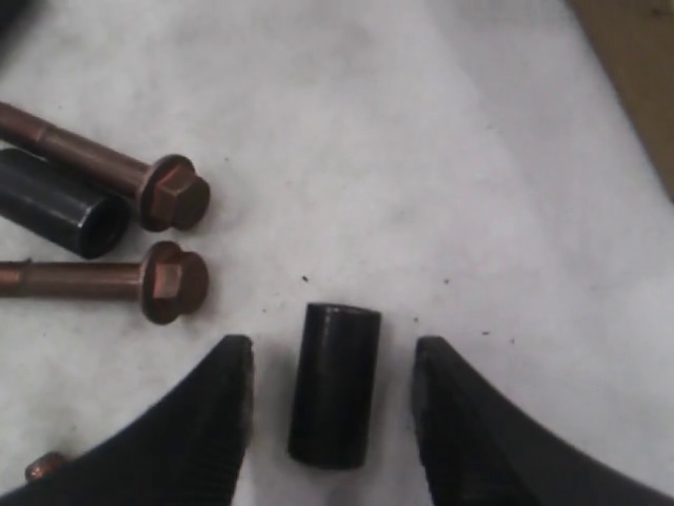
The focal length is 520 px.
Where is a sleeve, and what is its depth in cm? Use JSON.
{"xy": [334, 386], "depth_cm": 12.0}
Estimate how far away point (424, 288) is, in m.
0.13
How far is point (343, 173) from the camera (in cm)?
13.8
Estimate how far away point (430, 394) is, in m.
0.10
